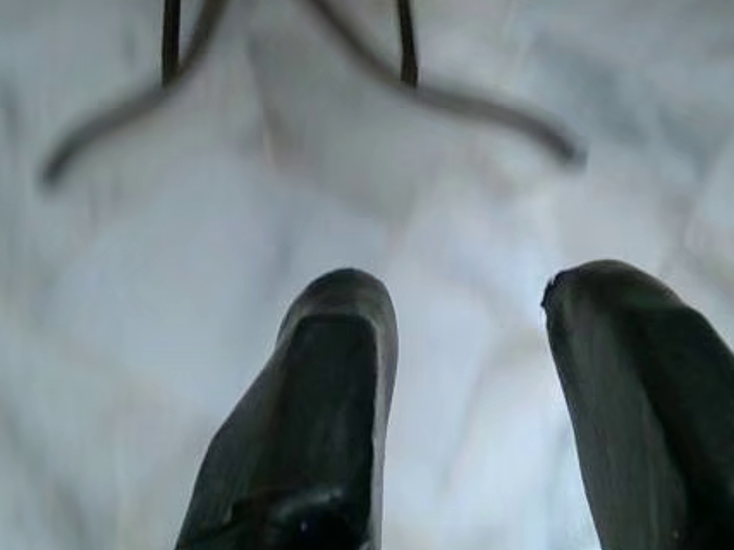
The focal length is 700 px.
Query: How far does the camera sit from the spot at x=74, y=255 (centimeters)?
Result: The z-distance from the camera to the spot at x=74, y=255 is 81.7 centimeters.
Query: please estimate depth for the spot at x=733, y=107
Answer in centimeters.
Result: The spot at x=733, y=107 is at a depth of 84.8 centimeters.
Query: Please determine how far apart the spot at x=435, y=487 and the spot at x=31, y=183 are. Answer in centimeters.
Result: The actual distance between the spot at x=435, y=487 and the spot at x=31, y=183 is close to 59.4 centimeters.
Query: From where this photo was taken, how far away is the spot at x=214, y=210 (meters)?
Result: Seen from the camera, the spot at x=214, y=210 lies at a depth of 0.829 meters.
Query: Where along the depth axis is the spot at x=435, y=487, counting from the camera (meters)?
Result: The estimated depth of the spot at x=435, y=487 from the camera is 0.697 meters.
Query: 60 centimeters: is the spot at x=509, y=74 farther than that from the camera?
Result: yes
